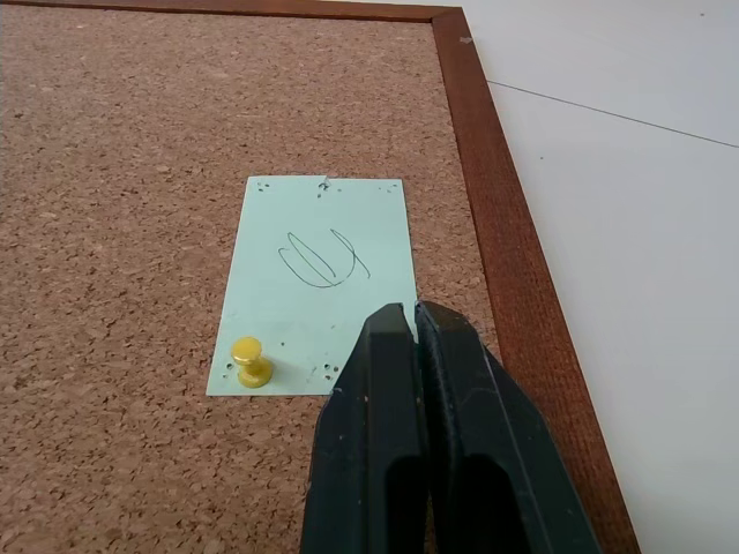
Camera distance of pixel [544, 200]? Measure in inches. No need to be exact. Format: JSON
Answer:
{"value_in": 6}
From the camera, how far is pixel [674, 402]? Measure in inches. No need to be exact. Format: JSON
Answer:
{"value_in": 5}
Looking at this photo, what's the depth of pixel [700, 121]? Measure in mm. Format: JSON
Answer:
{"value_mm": 203}
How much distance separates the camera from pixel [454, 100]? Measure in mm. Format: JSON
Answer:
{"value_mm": 182}
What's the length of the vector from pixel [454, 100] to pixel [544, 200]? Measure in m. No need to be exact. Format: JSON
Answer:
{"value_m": 0.06}
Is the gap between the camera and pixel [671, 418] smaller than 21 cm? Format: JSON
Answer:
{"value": true}
